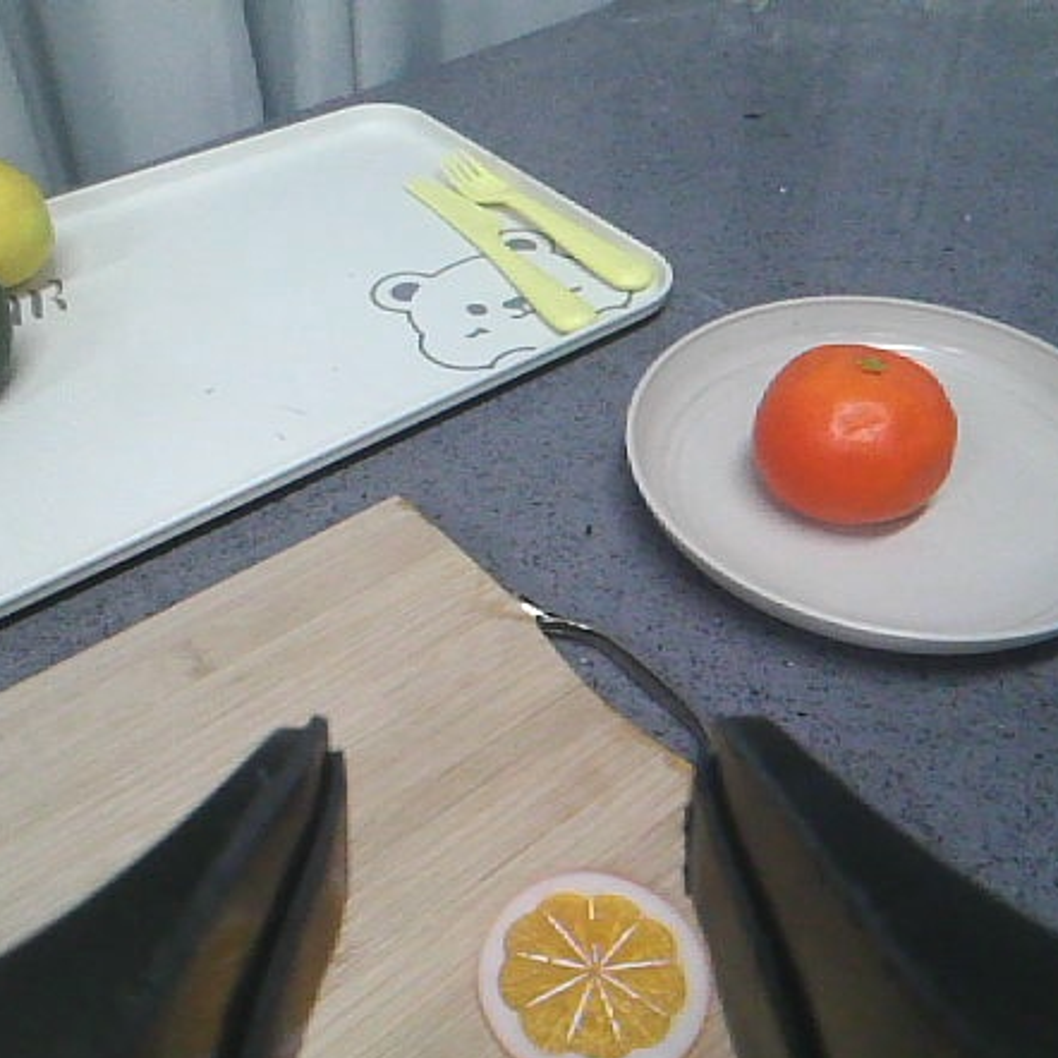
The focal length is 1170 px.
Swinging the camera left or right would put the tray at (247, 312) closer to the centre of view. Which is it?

left

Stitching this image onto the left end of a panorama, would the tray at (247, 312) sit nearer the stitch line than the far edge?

no

